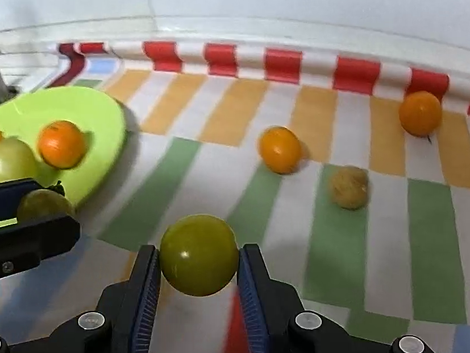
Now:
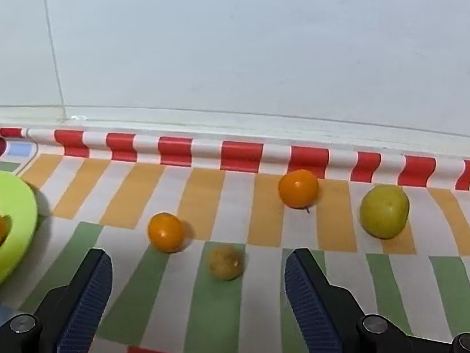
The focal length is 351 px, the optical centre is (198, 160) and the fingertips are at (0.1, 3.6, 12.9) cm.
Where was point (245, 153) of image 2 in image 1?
[360, 71]
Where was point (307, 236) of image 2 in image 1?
[432, 167]
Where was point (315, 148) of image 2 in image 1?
[435, 73]
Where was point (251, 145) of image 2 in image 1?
[367, 63]
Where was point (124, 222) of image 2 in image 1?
[227, 140]
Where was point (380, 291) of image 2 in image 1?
out of view
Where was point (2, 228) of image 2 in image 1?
[82, 145]
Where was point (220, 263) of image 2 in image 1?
[347, 187]
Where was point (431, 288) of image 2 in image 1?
out of view
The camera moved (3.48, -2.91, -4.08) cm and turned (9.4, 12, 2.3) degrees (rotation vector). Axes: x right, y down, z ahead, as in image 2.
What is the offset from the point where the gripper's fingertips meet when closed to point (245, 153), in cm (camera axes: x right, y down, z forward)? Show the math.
Same point in image 1: (360, 71)
Lens distortion: too large to triangulate
Depth ~ 37.8 cm
Right of the camera = (x - centre x) * depth / focal length = (245 - 198) * 37.8 / 351 = 5.1 cm
Down from the camera = (y - centre y) * depth / focal length = (153 - 160) * 37.8 / 351 = -0.8 cm
From the fingertips = (right, down, depth) - fingertips = (5.1, -0.8, 37.8) - (0.1, 3.6, 12.9) = (5.0, -4.4, 24.9) cm
If I closed now, would that point be between the fingertips? no
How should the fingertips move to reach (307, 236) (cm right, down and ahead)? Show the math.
Same point in image 1: (432, 167)
Lens distortion: too large to triangulate
Depth ~ 30.9 cm
Right of the camera ~ 10.1 cm
Down from the camera ~ 7.0 cm
From the fingertips = (right, down, depth) - fingertips = (10.1, 7.0, 30.9) - (0.1, 3.6, 12.9) = (10.0, 3.4, 18.0) cm
If I closed now, would that point be between the fingertips? no
